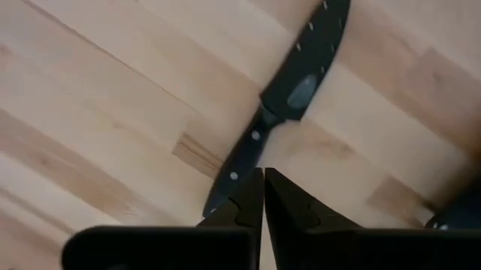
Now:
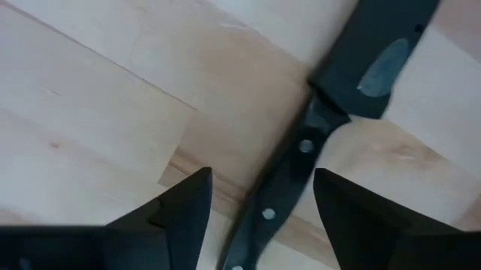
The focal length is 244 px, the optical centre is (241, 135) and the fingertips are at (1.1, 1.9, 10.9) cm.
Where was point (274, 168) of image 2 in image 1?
[238, 148]
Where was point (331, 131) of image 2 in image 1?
[271, 127]
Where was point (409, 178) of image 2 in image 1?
[333, 164]
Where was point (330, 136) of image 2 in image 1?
[271, 130]
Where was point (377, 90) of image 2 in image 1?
[298, 104]
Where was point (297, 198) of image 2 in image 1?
[251, 166]
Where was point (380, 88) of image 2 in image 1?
[300, 102]
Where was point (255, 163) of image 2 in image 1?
[229, 145]
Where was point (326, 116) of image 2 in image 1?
[269, 117]
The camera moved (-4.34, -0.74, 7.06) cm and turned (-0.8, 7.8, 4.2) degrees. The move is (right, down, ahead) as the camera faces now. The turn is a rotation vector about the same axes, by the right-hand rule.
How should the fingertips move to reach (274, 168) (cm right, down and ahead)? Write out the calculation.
In image 1: (238, 148)
Lens distortion: small
With the camera's turn undone = (238, 148) rotated by (0.8, -7.8, -4.2) degrees = (205, 146)
Parallax in x = 205 - 274 = -69 px
Pixels from centre = 205 - 241 = -36 px
Depth = (focal length · move right - pixels from centre · move ahead) / parallax = (244 · (-4.34) - (-36) · 7.06) / (-69) = (-1058.96 - (-254.16)) / (-69) = -804.8 / (-69) = 11.7 cm
Right of the camera = (x - centre x) · depth / focal length = (274 - 241) · 11.7 / 244 = 1.6 cm
Down from the camera = (y - centre y) · depth / focal length = (168 - 135) · 11.7 / 244 = 1.6 cm
Offset = (right, down, depth) - fingertips = (1.6, 1.6, 11.7) - (1.1, 1.9, 10.9) = (0.5, -0.3, 0.8) cm
If I closed now, would that point be between the fingertips? maybe
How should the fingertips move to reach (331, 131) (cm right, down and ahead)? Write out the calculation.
In image 1: (271, 127)
Lens distortion: small
With the camera's turn undone = (271, 127) rotated by (0.8, -7.8, -4.2) degrees = (237, 123)
Parallax in x = 237 - 331 = -94 px
Pixels from centre = 237 - 241 = -4 px
Depth = (focal length · move right - pixels from centre · move ahead) / parallax = (244 · (-4.34) - (-4) · 7.06) / (-94) = (-1058.96 - (-28.24)) / (-94) = -1030.72 / (-94) = 11.0 cm
Right of the camera = (x - centre x) · depth / focal length = (331 - 241) · 11.0 / 244 = 4.1 cm
Down from the camera = (y - centre y) · depth / focal length = (131 - 135) · 11.0 / 244 = -0.2 cm
Offset = (right, down, depth) - fingertips = (4.1, -0.2, 11.0) - (1.1, 1.9, 10.9) = (3.0, -2.1, 0.1) cm
If I closed now, would that point be between the fingertips? no
